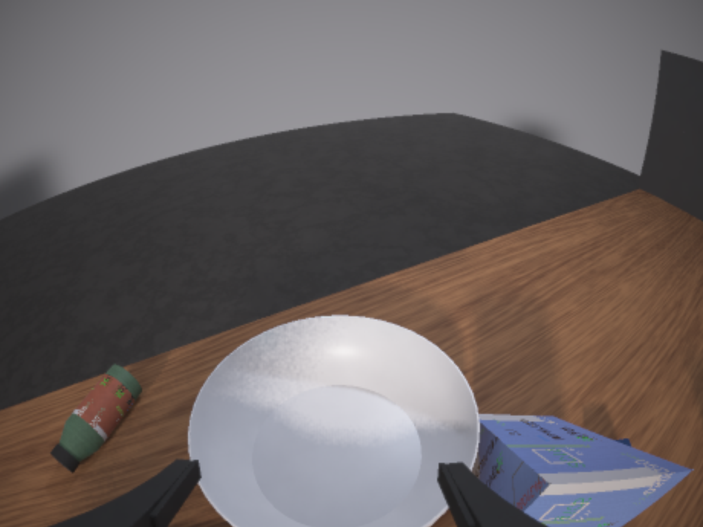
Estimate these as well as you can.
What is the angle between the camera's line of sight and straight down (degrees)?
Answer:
58
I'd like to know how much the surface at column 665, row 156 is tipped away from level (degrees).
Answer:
90
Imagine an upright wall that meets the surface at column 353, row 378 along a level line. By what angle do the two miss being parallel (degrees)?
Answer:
56
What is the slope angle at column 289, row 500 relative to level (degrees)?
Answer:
0
